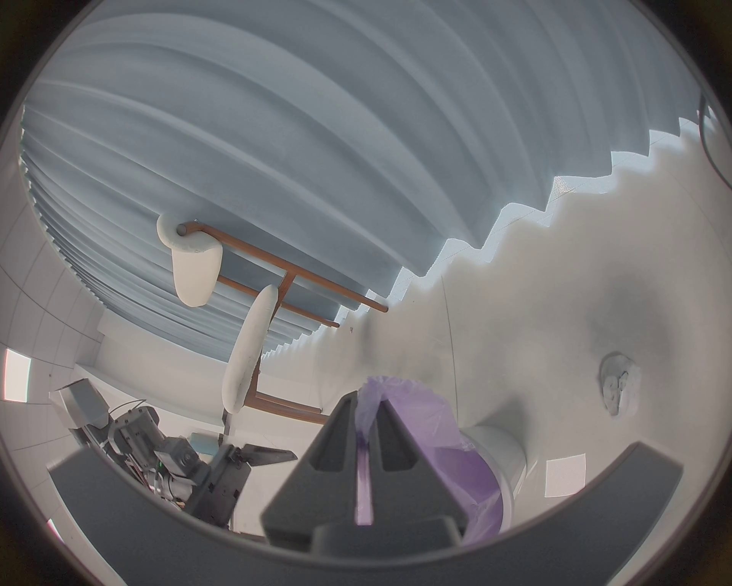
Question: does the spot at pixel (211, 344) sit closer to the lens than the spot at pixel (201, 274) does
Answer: no

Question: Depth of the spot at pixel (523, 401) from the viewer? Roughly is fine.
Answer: 31 cm

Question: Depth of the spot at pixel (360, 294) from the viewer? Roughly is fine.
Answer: 79 cm

